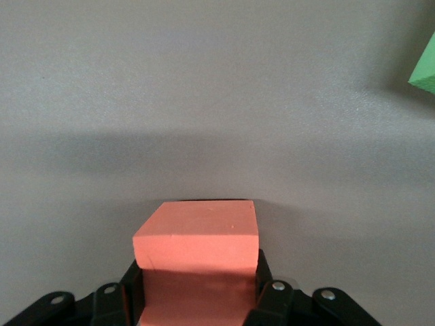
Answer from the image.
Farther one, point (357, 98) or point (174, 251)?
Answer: Point (357, 98) is further away.
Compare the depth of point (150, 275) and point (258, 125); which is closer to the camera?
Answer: Point (150, 275) is in front.
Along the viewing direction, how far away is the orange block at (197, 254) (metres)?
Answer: The orange block at (197, 254) sits about 0.12 m away.
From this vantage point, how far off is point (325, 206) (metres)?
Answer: I'd say 0.19 m.
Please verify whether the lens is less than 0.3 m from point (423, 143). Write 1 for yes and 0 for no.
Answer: 1
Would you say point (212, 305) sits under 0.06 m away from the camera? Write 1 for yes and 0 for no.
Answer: 0
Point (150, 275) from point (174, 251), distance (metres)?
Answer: It comes to 0.02 m.
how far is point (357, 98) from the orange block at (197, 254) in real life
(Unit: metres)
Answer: Around 0.14 m, point to point.
